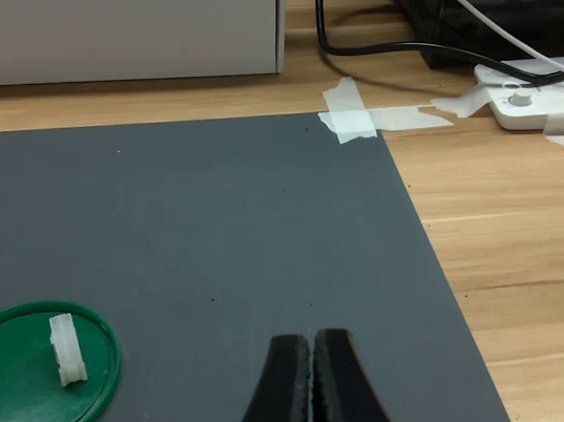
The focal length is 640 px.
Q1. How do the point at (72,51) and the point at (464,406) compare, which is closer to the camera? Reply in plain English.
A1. The nearer to the camera, of the point at (72,51) and the point at (464,406), is the point at (464,406).

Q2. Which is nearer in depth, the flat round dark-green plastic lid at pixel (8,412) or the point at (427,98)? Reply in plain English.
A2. Weighing the flat round dark-green plastic lid at pixel (8,412) against the point at (427,98) for camera distance, the nearer is the flat round dark-green plastic lid at pixel (8,412).

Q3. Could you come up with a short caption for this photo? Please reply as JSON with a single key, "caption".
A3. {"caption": "A gripper above a dark mat with a small white piece on a round green lid"}

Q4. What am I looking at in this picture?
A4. A dark gripper reaches over a dark grey mat taped to a wood-grain surface, with a small white piece resting on a round green lid at the lower left and cables at the upper right.

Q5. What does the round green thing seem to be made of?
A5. Plastic

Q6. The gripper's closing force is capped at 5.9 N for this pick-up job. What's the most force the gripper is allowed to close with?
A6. 5.9 N

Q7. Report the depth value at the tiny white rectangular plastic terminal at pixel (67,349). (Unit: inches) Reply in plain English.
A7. From the lens, the tiny white rectangular plastic terminal at pixel (67,349) is about 12.2 in away.

